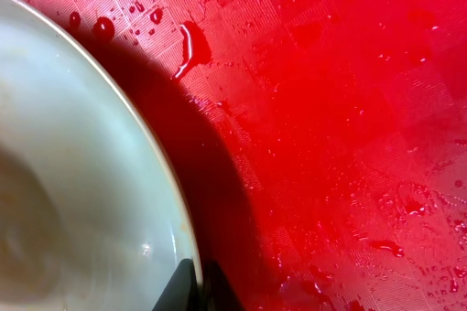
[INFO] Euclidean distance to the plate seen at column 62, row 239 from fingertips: 58 millimetres.
